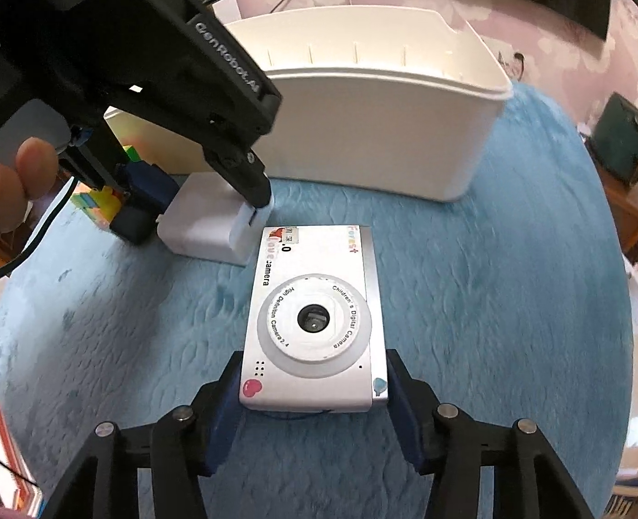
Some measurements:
From where this photo was taken, how far away is the spot at (365, 203)? 17.0 centimetres
How far is the spot at (429, 420) to the spot at (246, 158)? 12.3 centimetres
I'd like the distance from the camera to the spot at (142, 103). 7.9 centimetres
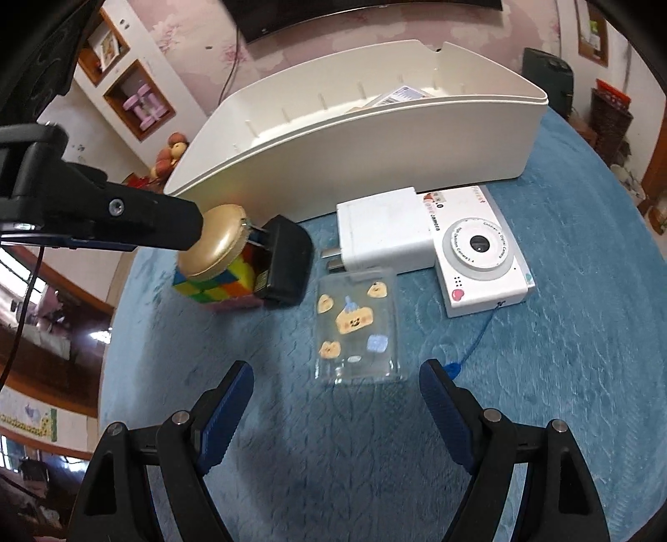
From where this photo was taken, how far away is the spot at (437, 404)? 9.0 centimetres
How far is the spot at (393, 284) to the spot at (435, 204)? 6.8 centimetres
I'd like the distance from the camera to the spot at (450, 213). 14.7 centimetres
